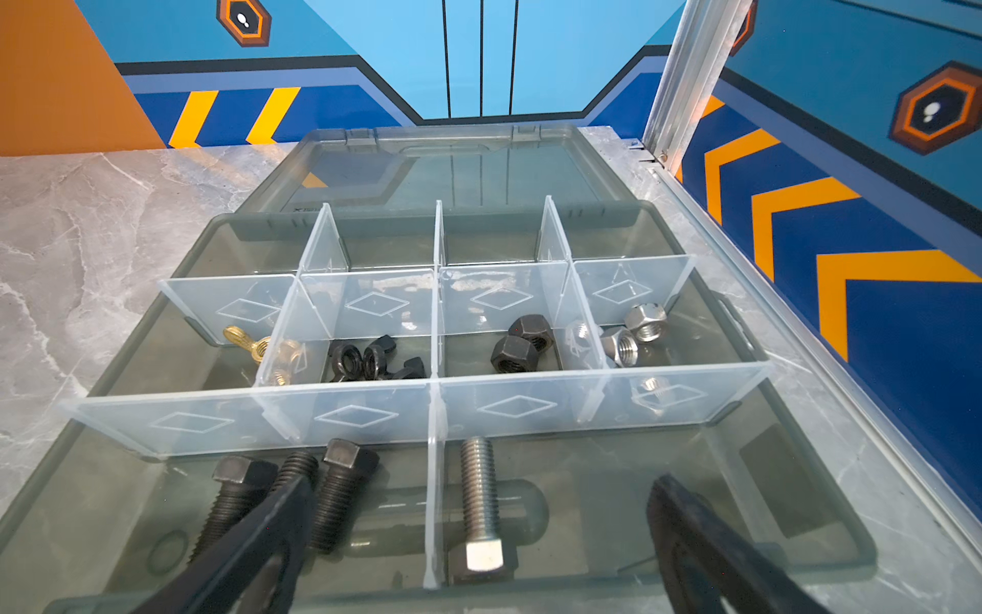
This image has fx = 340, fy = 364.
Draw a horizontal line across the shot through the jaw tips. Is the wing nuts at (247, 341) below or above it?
above
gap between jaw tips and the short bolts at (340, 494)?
around 3.5 inches
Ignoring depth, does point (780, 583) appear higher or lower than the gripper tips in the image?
lower
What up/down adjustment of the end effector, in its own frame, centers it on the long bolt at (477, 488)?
2.0 inches down
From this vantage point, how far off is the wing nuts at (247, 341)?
around 8.1 inches
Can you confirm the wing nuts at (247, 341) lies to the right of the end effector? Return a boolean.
false
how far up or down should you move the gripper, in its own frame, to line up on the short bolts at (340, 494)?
2.0 inches down
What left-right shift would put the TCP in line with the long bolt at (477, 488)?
0.1 inches to the left
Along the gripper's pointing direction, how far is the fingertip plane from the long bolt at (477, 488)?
around 1.6 inches
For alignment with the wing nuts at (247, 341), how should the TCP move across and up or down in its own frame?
5.5 inches to the left and 0.9 inches down
